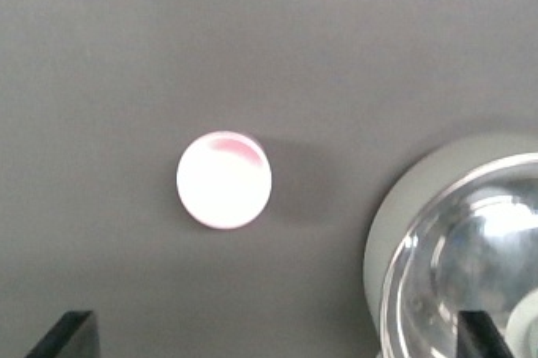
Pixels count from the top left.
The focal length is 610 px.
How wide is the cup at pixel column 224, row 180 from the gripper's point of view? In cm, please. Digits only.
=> 8.3
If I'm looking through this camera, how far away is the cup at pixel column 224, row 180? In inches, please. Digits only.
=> 20.7
